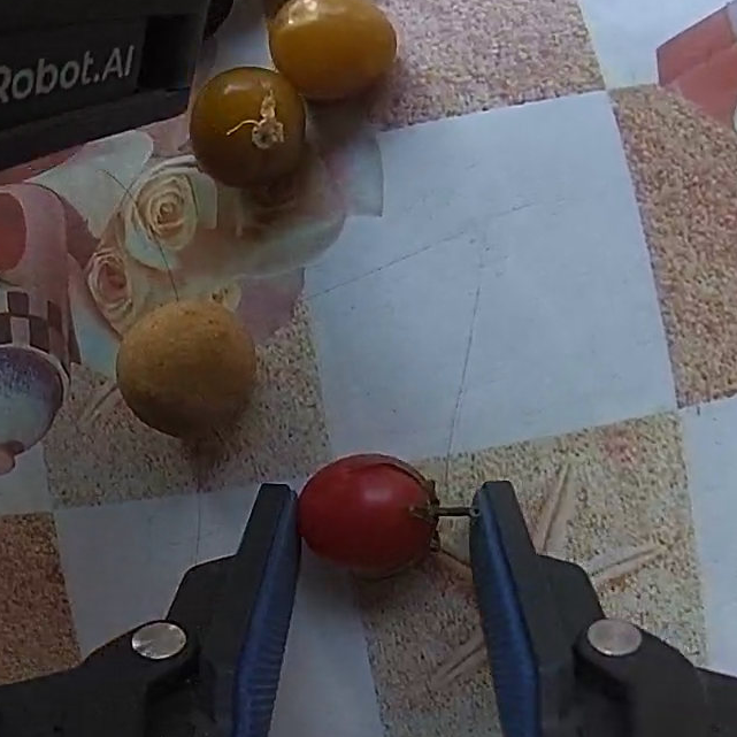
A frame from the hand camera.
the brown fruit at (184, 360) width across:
2.5 cm
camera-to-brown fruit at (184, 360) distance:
11.6 cm
